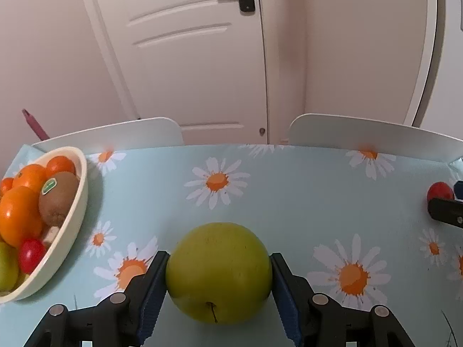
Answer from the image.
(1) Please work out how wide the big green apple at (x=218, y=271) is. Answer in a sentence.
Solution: A gripper closing on the big green apple at (x=218, y=271) needs an opening of about 4.9 centimeters.
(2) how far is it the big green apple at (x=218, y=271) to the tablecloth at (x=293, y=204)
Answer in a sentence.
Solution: A string stretched from the big green apple at (x=218, y=271) to the tablecloth at (x=293, y=204) would measure 9.7 centimeters.
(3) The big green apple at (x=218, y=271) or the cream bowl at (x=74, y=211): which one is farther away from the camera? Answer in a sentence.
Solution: Of the big green apple at (x=218, y=271) and the cream bowl at (x=74, y=211), the more distant from the viewpoint is the cream bowl.
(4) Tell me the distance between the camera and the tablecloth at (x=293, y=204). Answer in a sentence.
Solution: From where the picture was taken, the tablecloth at (x=293, y=204) is about 16.0 centimeters away.
